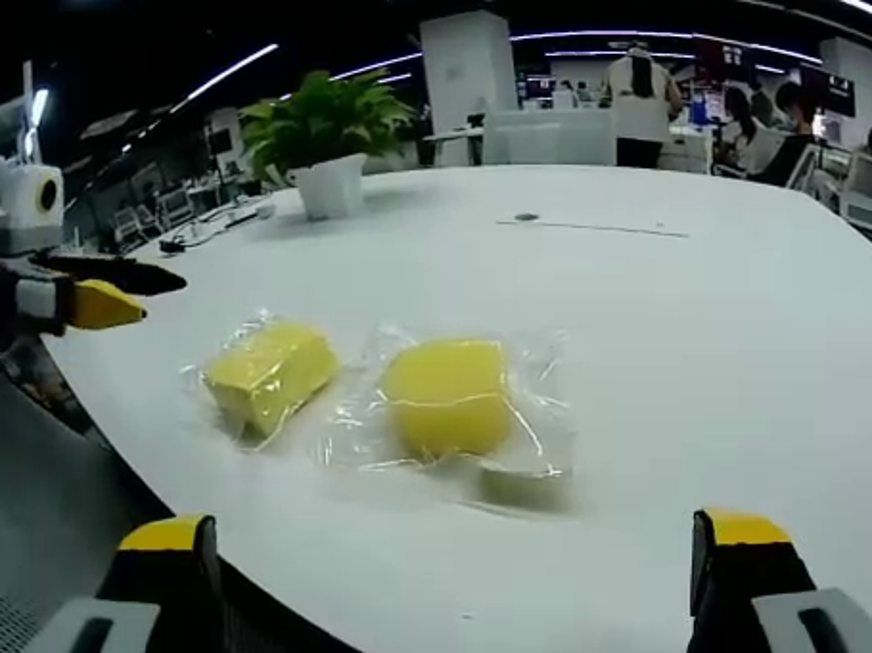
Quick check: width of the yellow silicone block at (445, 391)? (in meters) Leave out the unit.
0.064
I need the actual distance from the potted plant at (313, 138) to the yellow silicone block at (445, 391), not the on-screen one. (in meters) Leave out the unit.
0.695
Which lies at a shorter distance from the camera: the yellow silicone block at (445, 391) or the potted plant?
yellow silicone block
